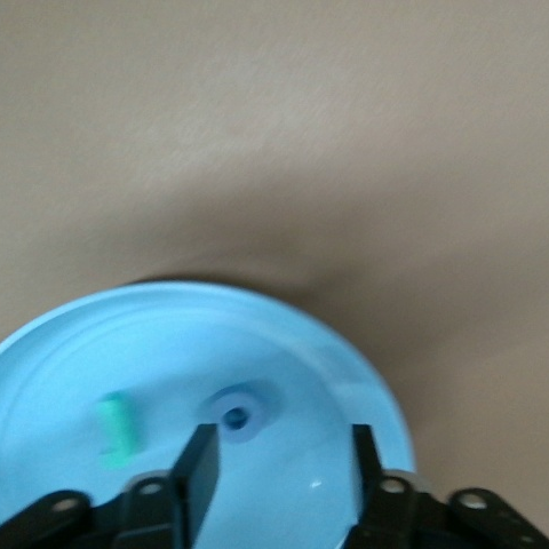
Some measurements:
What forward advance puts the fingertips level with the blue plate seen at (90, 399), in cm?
2.8 centimetres
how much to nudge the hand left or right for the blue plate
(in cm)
left by 8.6 centimetres
